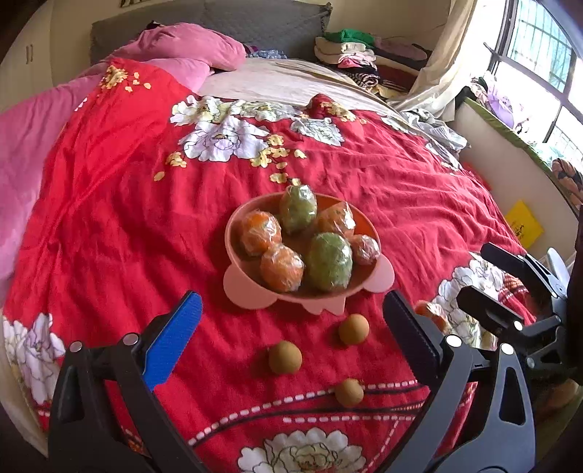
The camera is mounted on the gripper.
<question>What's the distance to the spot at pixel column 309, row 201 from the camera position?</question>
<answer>Around 222 mm</answer>
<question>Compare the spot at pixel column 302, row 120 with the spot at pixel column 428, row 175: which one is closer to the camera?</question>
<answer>The spot at pixel column 428, row 175</answer>
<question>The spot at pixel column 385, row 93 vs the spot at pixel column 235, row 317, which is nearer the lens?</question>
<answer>The spot at pixel column 235, row 317</answer>
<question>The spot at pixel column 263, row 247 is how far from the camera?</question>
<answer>Around 196 mm</answer>
